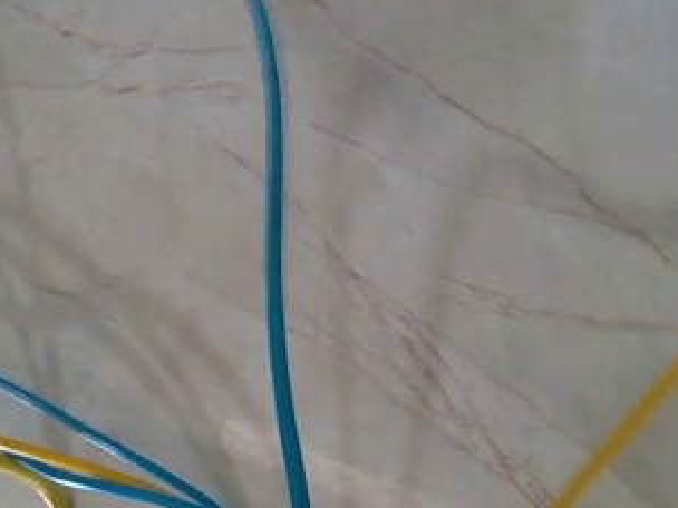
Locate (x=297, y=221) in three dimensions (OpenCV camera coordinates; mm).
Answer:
(-6, -4, 121)

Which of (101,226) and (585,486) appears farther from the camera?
(101,226)

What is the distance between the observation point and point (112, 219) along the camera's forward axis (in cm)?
13.6

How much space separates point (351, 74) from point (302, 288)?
29 millimetres

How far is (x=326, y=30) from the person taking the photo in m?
0.117

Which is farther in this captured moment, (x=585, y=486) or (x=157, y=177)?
(x=157, y=177)

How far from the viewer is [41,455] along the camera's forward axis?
14.7 centimetres

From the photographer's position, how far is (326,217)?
0.119 metres

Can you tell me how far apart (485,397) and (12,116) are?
0.090m

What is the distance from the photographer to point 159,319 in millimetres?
133

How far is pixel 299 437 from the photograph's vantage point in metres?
0.122

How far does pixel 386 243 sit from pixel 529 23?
3.1cm

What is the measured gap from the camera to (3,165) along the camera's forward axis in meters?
0.147

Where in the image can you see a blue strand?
(270, 259)

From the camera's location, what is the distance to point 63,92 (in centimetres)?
14.0

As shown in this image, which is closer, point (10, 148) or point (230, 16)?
point (230, 16)

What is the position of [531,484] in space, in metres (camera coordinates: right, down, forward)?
(0.024, 0.029, 0.107)
